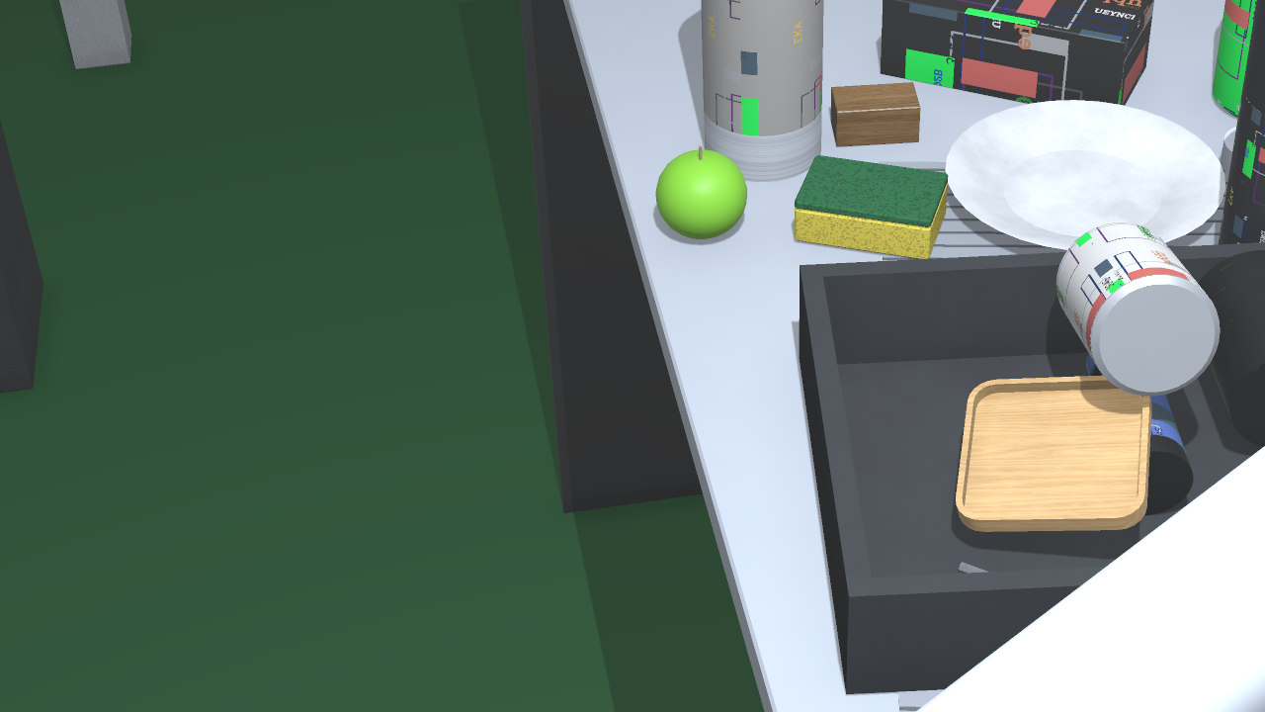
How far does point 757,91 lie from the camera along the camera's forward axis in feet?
4.99

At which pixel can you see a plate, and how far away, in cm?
[1083,172], 155.1 cm

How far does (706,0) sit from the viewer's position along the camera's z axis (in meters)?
1.51

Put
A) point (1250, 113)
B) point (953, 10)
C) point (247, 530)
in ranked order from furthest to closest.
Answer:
point (247, 530)
point (953, 10)
point (1250, 113)

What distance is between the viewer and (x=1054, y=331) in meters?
1.38

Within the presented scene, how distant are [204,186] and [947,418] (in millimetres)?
2179

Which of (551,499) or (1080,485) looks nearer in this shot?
(1080,485)

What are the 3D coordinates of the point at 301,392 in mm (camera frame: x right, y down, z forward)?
(-453, 49, 2901)

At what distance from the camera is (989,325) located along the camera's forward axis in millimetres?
1372

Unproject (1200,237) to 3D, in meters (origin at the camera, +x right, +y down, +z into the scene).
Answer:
(0.399, -0.083, 1.488)

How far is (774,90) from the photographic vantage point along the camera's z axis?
4.989 feet

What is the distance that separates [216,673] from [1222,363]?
1.52 m

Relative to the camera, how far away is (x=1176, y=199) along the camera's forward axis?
1.51 m

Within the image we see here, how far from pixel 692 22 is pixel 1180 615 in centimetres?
121.1

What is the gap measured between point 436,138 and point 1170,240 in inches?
80.64

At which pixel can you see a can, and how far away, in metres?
(1137,310), 1.205 metres

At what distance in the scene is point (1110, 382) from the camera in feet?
4.02

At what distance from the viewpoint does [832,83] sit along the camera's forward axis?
1675 millimetres

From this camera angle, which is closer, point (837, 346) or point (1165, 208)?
point (837, 346)
